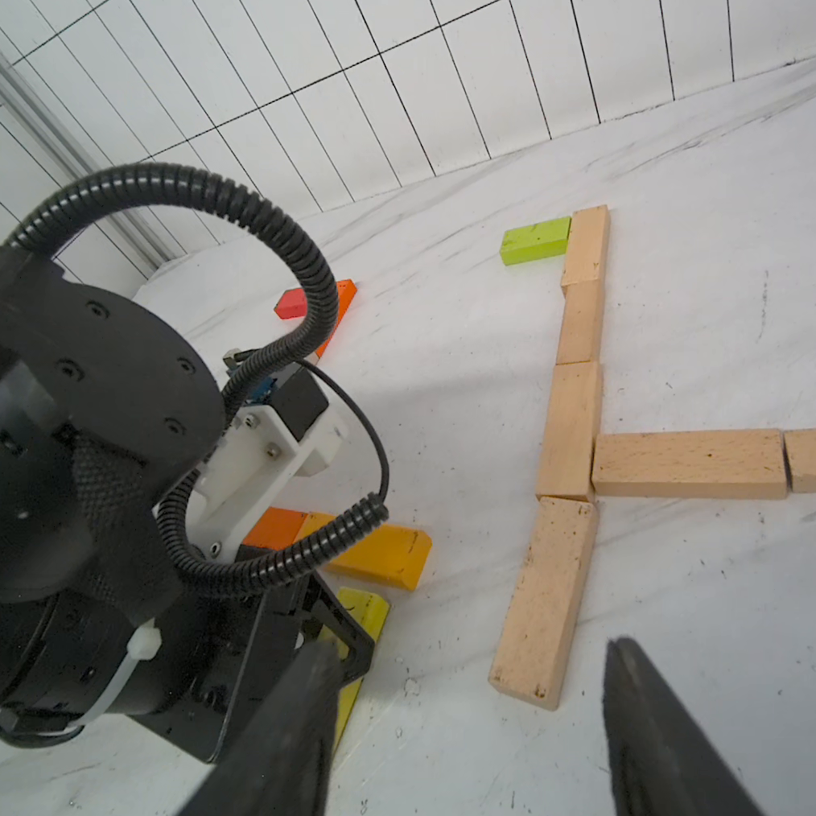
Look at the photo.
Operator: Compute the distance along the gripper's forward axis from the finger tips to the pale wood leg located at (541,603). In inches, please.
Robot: Around 4.6 inches to go.
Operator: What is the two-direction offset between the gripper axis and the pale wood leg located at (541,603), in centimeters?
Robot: Shift 3.3 centimeters to the right and 12.2 centimeters down.
